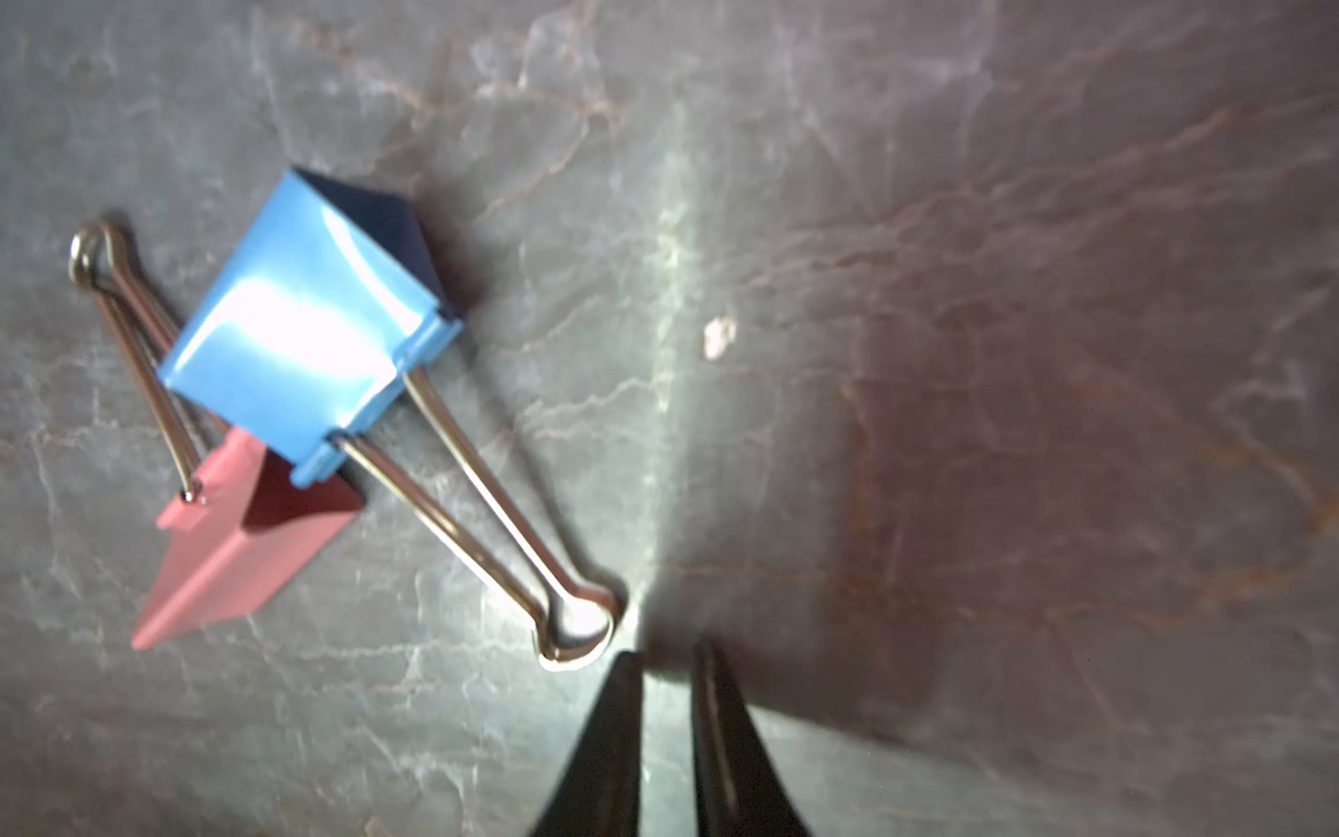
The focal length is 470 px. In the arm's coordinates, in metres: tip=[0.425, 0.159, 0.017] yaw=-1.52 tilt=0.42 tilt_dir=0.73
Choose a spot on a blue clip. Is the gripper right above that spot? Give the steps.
Blue clip: at (305, 340)
Going straight down, the gripper lands at: (670, 662)
Gap right in the image: about -0.065 m
Gap up in the image: about 0.062 m
Image right, in the arm's axes = (cos(yaw), sin(yaw)) = (cos(-1.52), sin(-1.52)) = (0.051, -0.999)
Image up, in the arm's axes = (-sin(yaw), cos(yaw)) = (0.999, 0.051)
Move = gap right * image right + gap up * image up = -0.065 * (0.051, -0.999) + 0.062 * (0.999, 0.051) = (0.059, 0.068) m
Goal = tip + move = (0.425, 0.159) + (0.059, 0.068) = (0.484, 0.227) m
Distance to move = sqrt(0.059^2 + 0.068^2) = 0.090 m
Lined up (within 0.02 m)? 0.090 >= 0.02, so no
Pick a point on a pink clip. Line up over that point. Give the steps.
Pink clip: at (231, 558)
Going straight down, the gripper lands at: (670, 662)
Gap right in the image: about -0.088 m
Gap up in the image: about 0.020 m
Image right, in the arm's axes = (cos(yaw), sin(yaw)) = (cos(-1.52), sin(-1.52)) = (0.051, -0.999)
Image up, in the arm's axes = (-sin(yaw), cos(yaw)) = (0.999, 0.051)
Move = gap right * image right + gap up * image up = -0.088 * (0.051, -0.999) + 0.020 * (0.999, 0.051) = (0.015, 0.089) m
Goal = tip + move = (0.425, 0.159) + (0.015, 0.089) = (0.440, 0.248) m
Distance to move = sqrt(0.015^2 + 0.089^2) = 0.090 m
Lined up already (within 0.02 m)? 0.090 >= 0.02, so no
